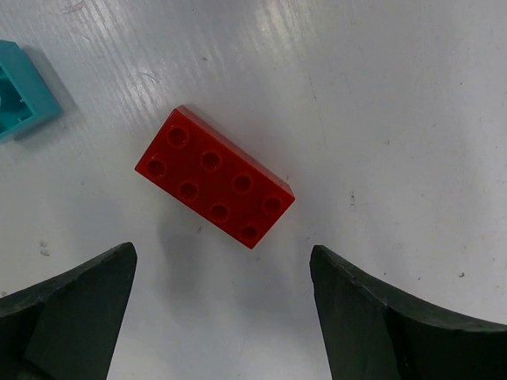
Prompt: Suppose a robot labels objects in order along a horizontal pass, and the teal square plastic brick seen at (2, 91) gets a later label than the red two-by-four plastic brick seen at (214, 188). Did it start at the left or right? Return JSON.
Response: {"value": "right"}

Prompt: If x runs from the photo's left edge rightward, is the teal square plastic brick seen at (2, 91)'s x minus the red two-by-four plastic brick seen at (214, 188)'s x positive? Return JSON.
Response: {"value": "no"}

